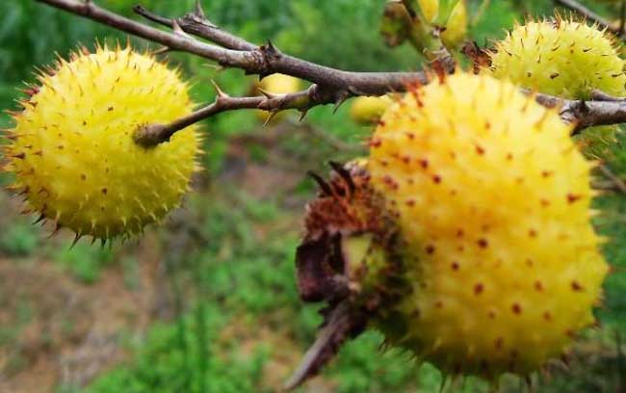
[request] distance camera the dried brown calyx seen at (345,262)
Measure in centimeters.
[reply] I'd estimate 14.9 cm.
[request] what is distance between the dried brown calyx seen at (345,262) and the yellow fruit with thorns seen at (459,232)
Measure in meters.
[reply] Best guess: 0.014 m.
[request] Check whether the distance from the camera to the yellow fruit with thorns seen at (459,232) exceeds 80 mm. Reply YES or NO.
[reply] YES
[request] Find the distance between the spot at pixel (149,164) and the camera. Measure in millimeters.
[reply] 195 mm.
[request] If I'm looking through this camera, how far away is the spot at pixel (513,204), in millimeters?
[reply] Depth: 146 mm.
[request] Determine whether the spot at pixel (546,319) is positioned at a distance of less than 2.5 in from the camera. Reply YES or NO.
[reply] NO
